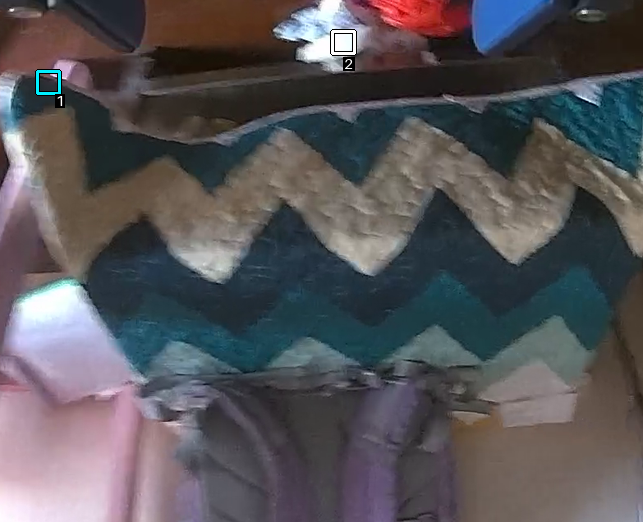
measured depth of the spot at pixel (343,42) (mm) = 723
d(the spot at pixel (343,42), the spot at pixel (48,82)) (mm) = 365
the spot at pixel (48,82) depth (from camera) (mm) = 640
